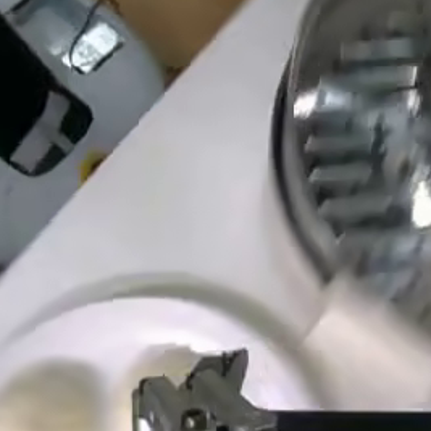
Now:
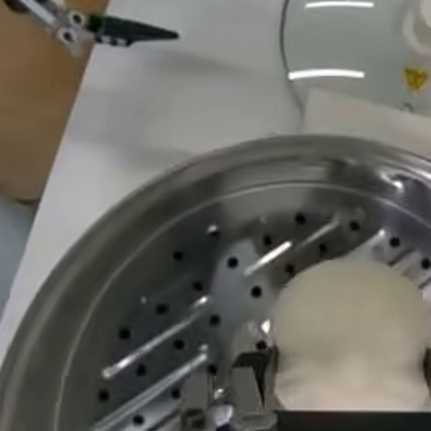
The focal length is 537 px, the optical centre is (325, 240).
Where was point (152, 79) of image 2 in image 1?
out of view
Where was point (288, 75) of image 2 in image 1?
out of view
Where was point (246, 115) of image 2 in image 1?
out of view
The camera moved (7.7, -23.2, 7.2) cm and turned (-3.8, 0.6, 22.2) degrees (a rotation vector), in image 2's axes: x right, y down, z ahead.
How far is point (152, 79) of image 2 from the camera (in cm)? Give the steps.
Same point in image 1: out of view, so can't triangulate
Estimated depth: about 51.4 cm
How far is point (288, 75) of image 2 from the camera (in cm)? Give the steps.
Same point in image 1: out of view, so can't triangulate
Estimated depth: about 53.2 cm
